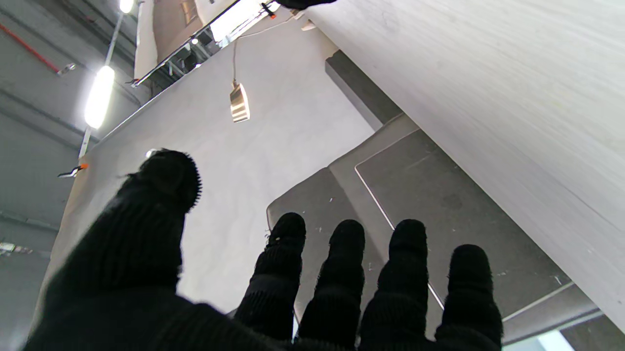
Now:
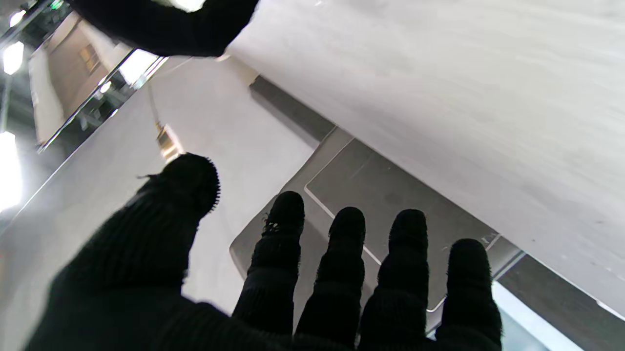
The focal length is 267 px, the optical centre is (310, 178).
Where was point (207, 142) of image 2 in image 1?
[274, 105]
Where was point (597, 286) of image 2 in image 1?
out of view
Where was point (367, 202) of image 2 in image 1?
[418, 198]
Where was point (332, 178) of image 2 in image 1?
[388, 166]
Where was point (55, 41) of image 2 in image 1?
out of view
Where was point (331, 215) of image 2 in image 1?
[377, 202]
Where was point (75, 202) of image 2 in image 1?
[152, 135]
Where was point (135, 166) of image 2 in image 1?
[206, 115]
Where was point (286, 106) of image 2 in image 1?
[358, 85]
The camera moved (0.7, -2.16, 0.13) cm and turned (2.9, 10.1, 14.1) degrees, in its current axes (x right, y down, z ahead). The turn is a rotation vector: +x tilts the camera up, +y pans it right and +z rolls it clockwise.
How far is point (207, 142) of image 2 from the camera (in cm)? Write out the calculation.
Same point in image 1: (274, 105)
Lens distortion: small
Without the rotation = (274, 105) rotated by (-2.9, -10.1, -14.1) degrees = (210, 133)
Parallax in y = 133 − 142 = -9 px, too small to triangulate
Depth ≈ 71.8 cm
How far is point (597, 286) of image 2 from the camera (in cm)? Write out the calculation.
Same point in image 1: out of view, so can't triangulate
Depth ≈ 26.0 cm
